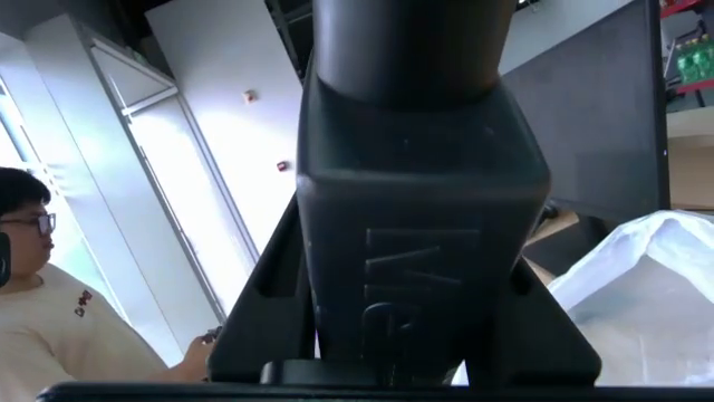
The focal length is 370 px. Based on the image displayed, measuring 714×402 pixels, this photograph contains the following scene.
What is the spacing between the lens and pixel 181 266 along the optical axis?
2.07 meters

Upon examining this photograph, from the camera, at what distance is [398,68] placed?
5.3 centimetres

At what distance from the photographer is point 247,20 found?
3057 millimetres

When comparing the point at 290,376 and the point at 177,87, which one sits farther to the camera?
the point at 177,87

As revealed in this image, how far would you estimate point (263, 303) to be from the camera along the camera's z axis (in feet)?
0.25

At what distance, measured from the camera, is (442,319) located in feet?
0.24

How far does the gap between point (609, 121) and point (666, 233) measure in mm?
189

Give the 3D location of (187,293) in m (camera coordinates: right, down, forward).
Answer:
(-0.965, 0.525, 2.093)

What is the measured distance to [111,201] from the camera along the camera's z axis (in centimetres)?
201.7

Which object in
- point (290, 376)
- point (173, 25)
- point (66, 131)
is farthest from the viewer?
point (173, 25)

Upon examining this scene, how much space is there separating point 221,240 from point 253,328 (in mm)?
3467

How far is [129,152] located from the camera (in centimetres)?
199.3

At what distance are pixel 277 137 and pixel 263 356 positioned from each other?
3177 millimetres

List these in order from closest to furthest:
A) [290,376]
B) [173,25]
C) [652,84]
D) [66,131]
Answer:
[290,376], [652,84], [66,131], [173,25]

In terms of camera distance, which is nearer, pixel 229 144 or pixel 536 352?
pixel 536 352

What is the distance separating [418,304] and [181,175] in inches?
137.57

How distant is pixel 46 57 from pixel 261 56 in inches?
58.11

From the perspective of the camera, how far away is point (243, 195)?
10.383ft

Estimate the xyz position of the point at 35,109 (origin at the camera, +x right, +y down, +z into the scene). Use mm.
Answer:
(-1735, -496, 1960)

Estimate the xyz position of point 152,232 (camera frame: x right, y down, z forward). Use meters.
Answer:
(-1.146, 0.175, 2.046)

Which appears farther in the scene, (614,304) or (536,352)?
(614,304)

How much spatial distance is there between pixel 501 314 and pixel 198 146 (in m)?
3.38

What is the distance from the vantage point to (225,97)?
10.013ft
